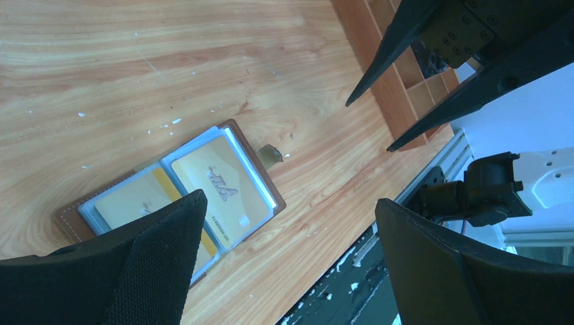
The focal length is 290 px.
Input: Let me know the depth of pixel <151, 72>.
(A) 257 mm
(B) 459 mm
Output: A
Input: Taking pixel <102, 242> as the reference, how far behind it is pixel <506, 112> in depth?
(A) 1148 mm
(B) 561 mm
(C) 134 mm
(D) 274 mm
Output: B
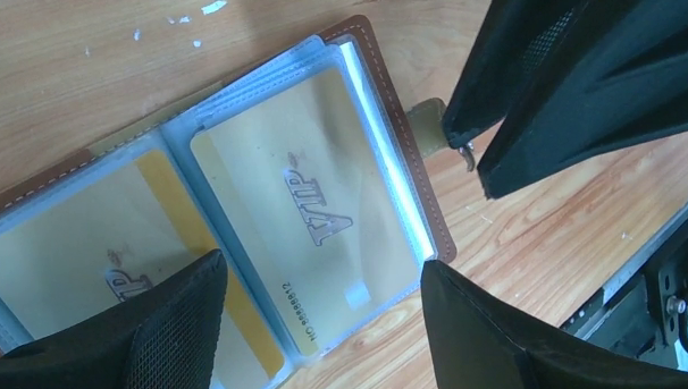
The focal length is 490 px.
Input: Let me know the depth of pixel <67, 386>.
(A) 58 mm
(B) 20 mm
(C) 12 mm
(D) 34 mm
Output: A
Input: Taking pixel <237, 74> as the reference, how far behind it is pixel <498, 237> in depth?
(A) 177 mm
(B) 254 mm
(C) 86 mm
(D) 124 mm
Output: C
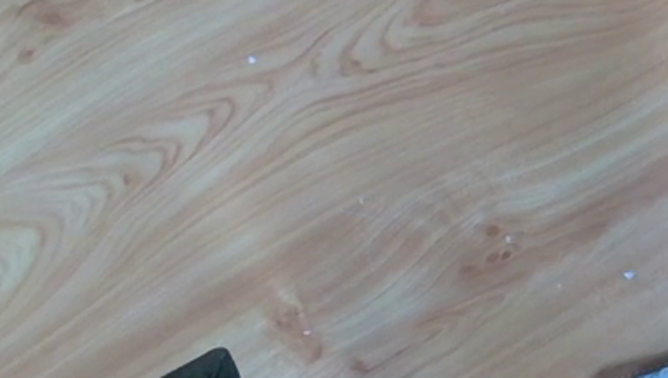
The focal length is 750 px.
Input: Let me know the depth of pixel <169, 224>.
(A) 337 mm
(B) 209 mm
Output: A
